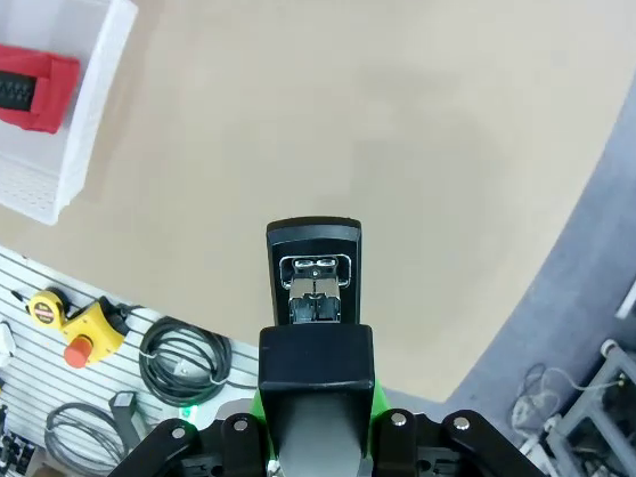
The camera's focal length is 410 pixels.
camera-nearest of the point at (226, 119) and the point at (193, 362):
the point at (226, 119)
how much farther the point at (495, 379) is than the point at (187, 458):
158.9 cm
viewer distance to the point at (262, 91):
36.0 cm
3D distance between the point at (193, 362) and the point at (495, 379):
154.3 cm
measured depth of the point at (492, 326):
47.3 cm
